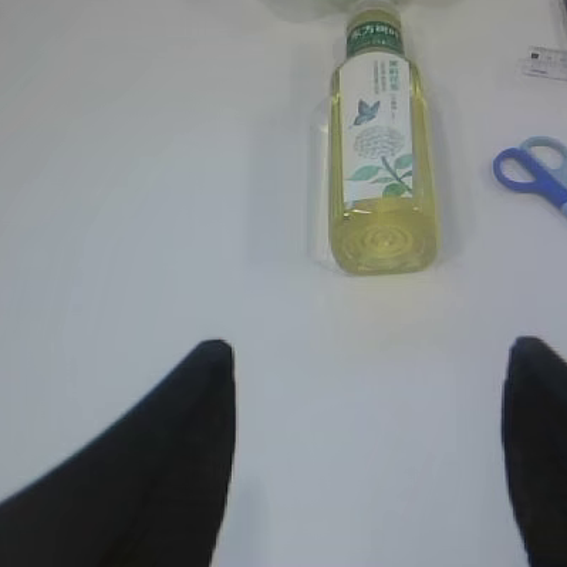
the bottle seen at (381, 147) observed depth (metres): 0.390
the bottle seen at (381, 147) sideways correction (metres; positive means right): 0.010
